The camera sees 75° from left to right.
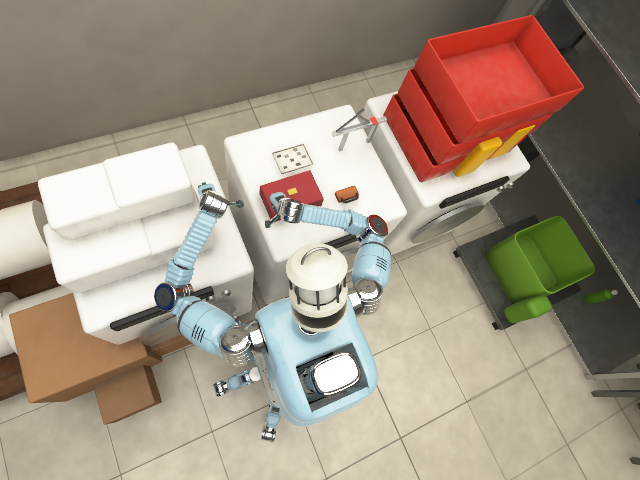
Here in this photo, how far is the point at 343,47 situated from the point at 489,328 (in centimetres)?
204.5

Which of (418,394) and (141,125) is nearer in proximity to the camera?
(418,394)

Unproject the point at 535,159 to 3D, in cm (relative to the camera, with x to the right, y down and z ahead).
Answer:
(155.6, -58.1, 299.9)

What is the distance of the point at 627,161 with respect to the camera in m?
2.369

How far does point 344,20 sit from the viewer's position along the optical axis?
254.2 cm

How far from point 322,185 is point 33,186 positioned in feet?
5.495

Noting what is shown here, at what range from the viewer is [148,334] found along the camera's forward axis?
1.671m

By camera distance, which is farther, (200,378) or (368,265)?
(200,378)

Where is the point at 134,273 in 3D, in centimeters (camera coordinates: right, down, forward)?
(-66.1, 11.9, 148.0)

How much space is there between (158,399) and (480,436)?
174.3 centimetres

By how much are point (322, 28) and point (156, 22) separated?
3.220ft

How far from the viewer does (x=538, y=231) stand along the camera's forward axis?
262.7 centimetres

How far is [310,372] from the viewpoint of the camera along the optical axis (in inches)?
43.24

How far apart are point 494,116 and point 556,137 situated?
114.4 cm

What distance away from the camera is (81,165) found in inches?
98.27

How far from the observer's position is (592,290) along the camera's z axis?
2.703m

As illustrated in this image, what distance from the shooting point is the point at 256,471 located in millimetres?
2097

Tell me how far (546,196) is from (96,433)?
10.113ft

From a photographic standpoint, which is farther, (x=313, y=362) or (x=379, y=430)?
(x=379, y=430)

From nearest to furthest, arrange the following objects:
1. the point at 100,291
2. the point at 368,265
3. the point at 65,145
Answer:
1. the point at 368,265
2. the point at 100,291
3. the point at 65,145

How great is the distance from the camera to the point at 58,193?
1275mm

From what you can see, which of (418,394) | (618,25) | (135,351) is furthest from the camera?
(418,394)

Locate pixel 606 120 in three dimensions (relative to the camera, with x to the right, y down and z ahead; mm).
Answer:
(1693, -706, 2453)
